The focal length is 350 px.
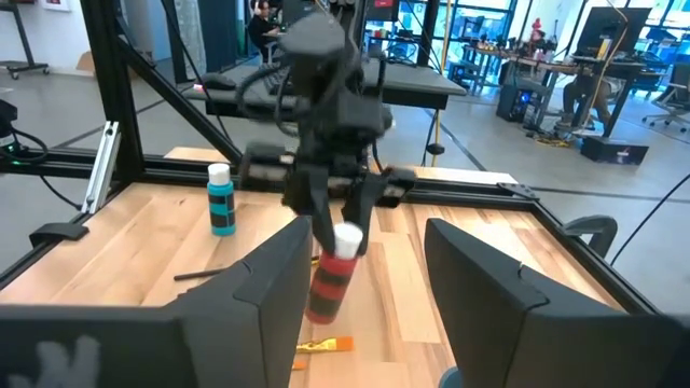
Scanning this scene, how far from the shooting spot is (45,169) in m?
0.597

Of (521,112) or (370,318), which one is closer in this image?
(370,318)

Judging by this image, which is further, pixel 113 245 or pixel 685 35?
pixel 685 35

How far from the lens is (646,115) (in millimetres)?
4886

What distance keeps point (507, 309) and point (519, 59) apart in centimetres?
535.9

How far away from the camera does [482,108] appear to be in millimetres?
5292

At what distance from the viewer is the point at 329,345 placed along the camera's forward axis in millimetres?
341

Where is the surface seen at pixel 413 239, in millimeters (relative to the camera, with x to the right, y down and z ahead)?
(107, 66, 526)

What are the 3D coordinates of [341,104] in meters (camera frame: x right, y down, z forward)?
(-0.001, -0.083, 0.314)

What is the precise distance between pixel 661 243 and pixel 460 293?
119.00 inches

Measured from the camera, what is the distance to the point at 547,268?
49.0cm

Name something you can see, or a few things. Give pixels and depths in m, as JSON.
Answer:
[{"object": "paintbrush", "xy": [321, 345], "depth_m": 0.339}]

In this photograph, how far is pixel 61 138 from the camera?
2.842m

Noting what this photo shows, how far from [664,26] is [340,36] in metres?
5.926

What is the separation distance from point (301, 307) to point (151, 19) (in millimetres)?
5509

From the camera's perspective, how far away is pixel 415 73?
113.6 cm

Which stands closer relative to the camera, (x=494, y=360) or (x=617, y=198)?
(x=494, y=360)

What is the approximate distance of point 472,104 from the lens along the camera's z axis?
5.465m
